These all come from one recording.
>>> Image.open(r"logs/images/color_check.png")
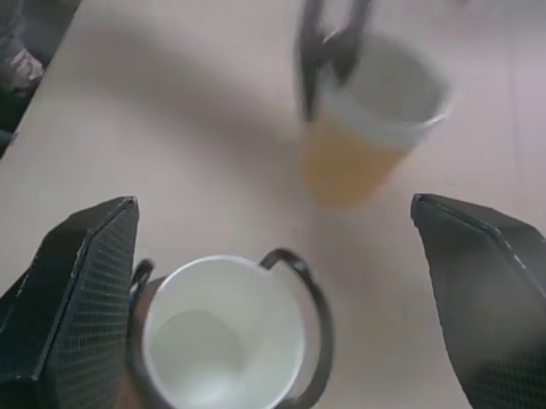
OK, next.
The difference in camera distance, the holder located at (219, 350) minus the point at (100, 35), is -7 cm.
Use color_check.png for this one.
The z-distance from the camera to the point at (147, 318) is 22 cm.
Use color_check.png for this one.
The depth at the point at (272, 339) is 27 cm.
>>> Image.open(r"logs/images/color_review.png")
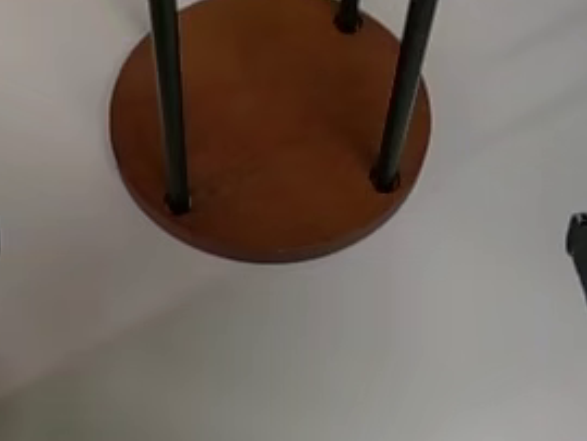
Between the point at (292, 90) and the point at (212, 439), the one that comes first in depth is the point at (212, 439).
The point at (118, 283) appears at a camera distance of 26 cm.
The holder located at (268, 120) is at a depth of 28 cm.
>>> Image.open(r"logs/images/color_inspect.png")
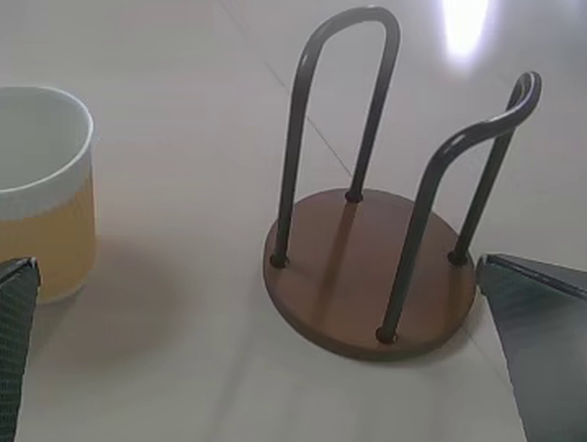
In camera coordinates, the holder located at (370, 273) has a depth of 33 cm.
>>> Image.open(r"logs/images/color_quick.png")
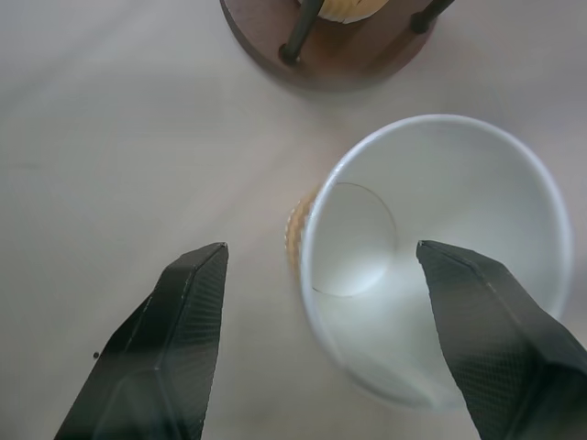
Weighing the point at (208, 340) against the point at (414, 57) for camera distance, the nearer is the point at (208, 340).
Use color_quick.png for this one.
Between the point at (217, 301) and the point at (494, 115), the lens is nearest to the point at (217, 301).
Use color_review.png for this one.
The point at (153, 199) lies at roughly 26 cm from the camera.
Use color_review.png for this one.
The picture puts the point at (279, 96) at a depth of 28 cm.
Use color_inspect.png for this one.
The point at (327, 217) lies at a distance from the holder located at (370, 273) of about 4 cm.
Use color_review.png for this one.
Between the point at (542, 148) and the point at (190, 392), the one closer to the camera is the point at (190, 392).
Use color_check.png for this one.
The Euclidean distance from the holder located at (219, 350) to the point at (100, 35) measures 25 cm.
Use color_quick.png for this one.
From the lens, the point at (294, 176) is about 16 cm away.
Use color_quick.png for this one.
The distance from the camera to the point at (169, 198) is 16 cm.
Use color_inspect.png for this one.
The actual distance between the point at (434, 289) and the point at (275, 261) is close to 8 cm.
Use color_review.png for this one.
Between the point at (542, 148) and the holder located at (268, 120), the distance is 9 cm.
